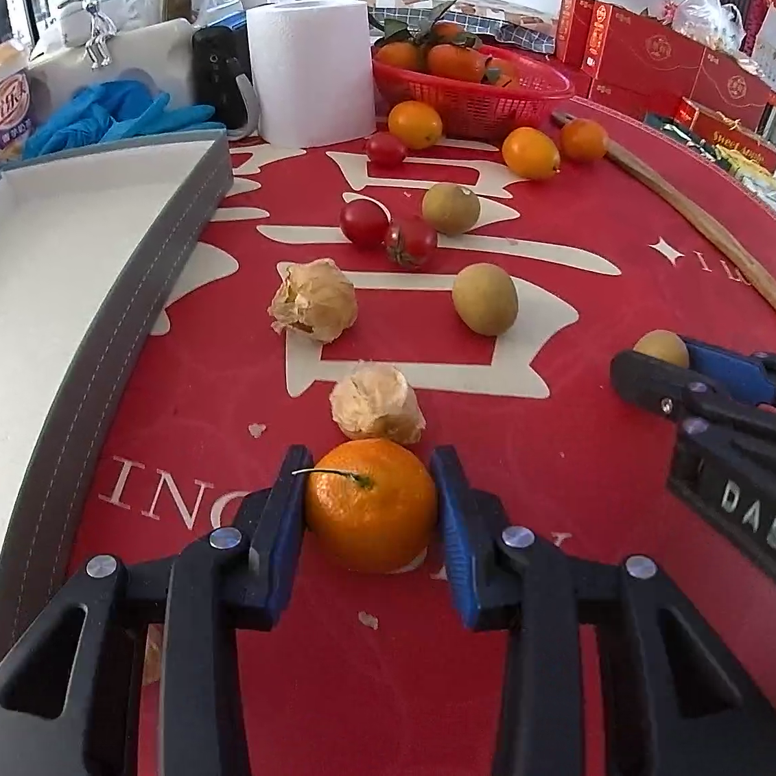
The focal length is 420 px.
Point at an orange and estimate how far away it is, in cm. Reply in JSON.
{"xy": [370, 514], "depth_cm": 9.0}
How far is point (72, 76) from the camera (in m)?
0.220
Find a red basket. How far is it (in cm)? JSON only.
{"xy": [473, 111], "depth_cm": 24.2}
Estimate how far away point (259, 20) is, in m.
0.191
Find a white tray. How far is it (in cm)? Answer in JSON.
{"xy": [69, 276], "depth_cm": 18.0}
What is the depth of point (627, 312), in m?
0.173
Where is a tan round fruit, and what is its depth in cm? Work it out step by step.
Location: (484, 294)
Edges: (476, 264), (494, 336)
Size in pixels = √((494 − 476)² + (336 − 264)²) = 74 px
Physical size ≈ 2.8 cm
Depth = focal length × physical size ÷ size in pixels = 420 × 2.8 ÷ 74 = 15.9 cm
